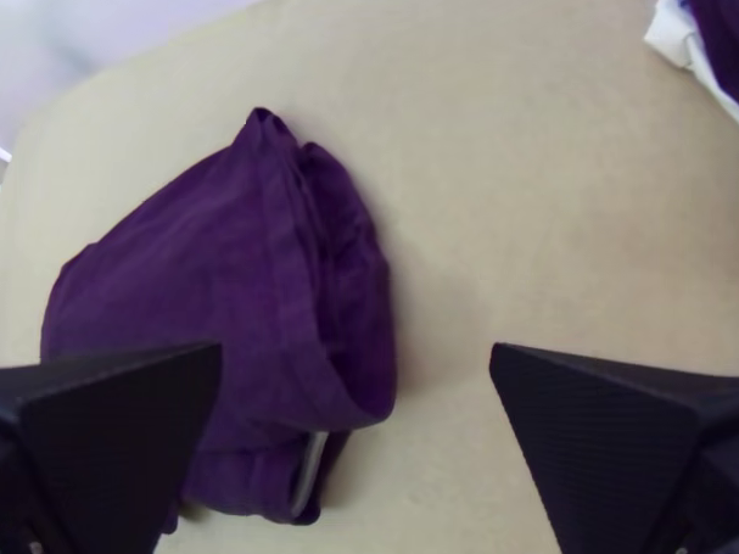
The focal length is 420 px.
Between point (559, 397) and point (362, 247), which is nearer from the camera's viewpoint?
point (559, 397)

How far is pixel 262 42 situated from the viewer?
1.005 feet

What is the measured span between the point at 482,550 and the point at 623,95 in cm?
25.9

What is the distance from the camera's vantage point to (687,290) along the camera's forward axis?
0.16 metres

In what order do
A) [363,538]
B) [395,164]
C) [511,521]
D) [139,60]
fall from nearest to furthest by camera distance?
[511,521] < [363,538] < [395,164] < [139,60]

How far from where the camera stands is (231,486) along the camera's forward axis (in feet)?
0.63

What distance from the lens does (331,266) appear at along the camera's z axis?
211mm

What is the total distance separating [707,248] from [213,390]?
0.739 feet

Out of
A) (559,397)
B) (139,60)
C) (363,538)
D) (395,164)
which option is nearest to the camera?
(559,397)

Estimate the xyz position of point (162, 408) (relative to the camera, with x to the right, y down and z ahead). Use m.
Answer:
(-0.041, 0.027, 0.074)

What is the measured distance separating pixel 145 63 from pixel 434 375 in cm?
44.2

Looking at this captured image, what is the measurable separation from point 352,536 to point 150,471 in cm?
17.1

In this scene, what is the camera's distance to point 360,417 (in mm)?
173

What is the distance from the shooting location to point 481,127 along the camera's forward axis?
0.22 m

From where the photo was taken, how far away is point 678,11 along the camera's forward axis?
147 millimetres

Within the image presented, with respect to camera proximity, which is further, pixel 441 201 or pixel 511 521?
pixel 441 201

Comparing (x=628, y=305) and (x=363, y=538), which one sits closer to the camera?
(x=628, y=305)

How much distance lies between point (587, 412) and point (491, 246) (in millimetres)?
148

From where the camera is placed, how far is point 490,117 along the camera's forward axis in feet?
0.72

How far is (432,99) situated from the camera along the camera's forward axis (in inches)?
9.29

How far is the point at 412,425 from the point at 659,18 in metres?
0.26

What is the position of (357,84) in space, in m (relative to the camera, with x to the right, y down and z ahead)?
(-0.008, -0.128, 0.259)

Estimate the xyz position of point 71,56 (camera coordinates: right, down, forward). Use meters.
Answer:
(-0.508, -0.363, 0.500)
